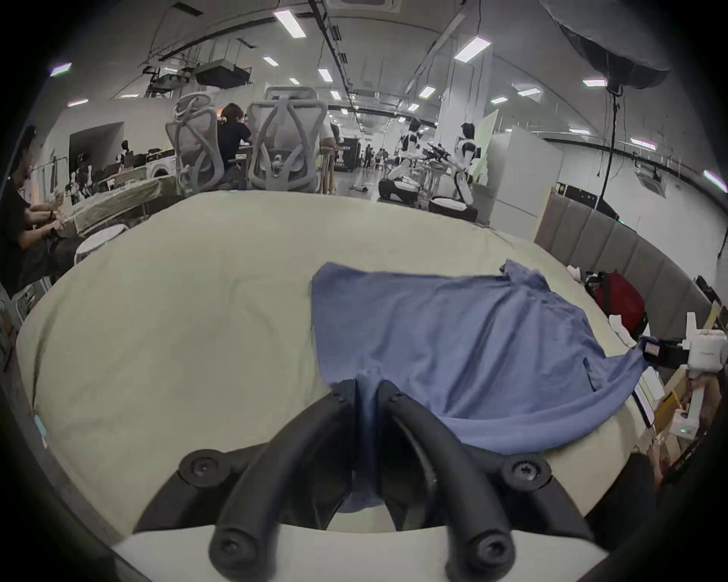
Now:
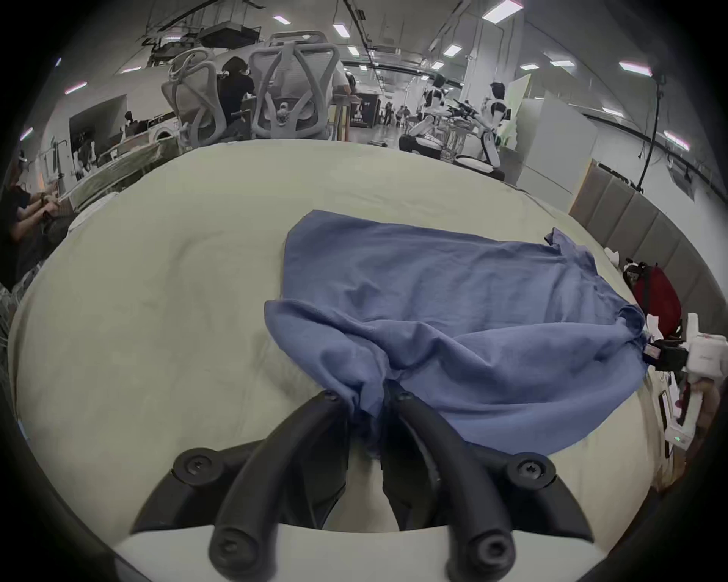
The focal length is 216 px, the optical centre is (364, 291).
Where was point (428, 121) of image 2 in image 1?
[405, 164]
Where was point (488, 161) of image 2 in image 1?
[462, 200]
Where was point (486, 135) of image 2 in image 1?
[459, 175]
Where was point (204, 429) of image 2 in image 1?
[281, 389]
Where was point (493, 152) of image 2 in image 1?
[466, 190]
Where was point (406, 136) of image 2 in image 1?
[385, 180]
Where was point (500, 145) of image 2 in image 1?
[472, 183]
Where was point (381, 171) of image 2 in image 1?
[367, 226]
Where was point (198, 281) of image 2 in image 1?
[255, 308]
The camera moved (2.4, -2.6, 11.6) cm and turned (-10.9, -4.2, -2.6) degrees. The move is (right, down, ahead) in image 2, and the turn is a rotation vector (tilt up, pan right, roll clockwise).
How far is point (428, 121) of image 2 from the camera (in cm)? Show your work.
In image 1: (405, 164)
Lens distortion: too large to triangulate
Depth ≈ 261.9 cm
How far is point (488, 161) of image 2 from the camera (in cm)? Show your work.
In image 1: (462, 200)
Lens distortion: too large to triangulate
Depth ≈ 226.7 cm
